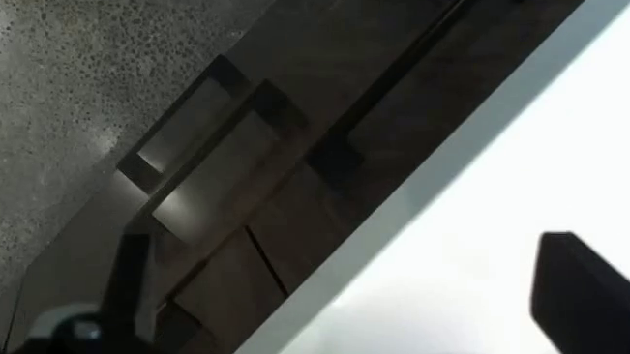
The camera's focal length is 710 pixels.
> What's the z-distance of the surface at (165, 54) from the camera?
It's roughly 120.1 centimeters from the lens.
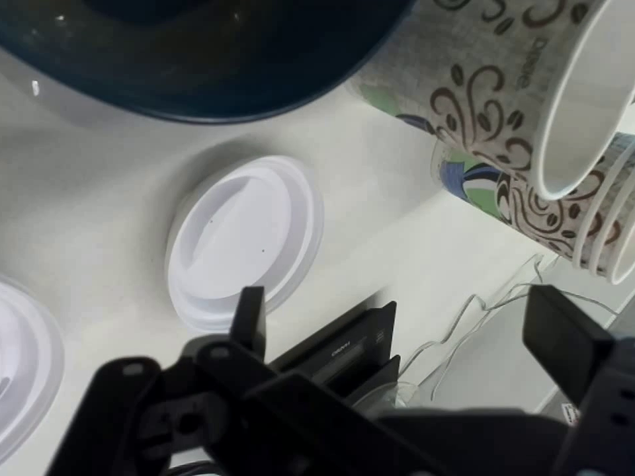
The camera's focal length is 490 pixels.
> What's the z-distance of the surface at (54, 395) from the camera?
It's roughly 18.7 centimeters from the lens.
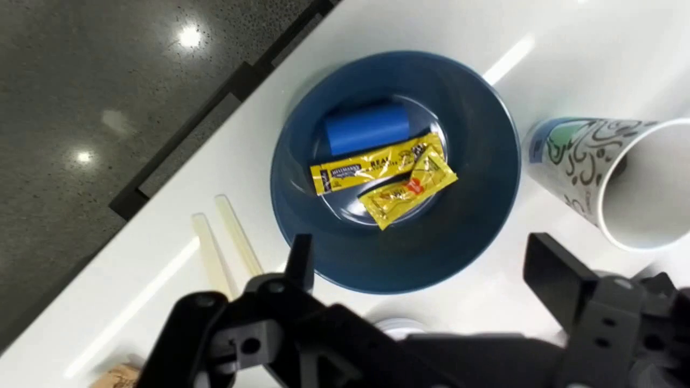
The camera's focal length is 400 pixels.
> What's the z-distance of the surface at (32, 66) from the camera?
It's roughly 103.6 centimeters from the lens.
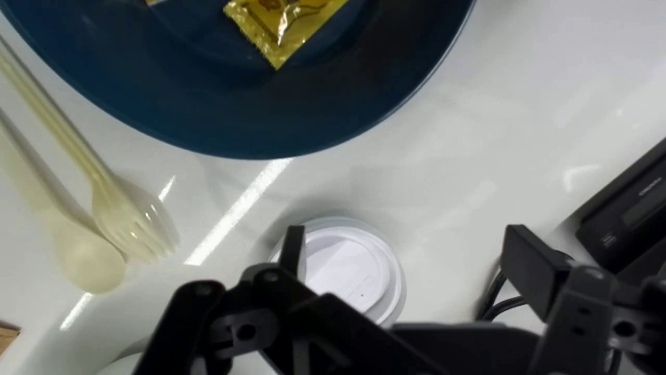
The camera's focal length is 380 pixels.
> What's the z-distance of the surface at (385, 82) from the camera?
It's roughly 17.0 centimeters from the lens.
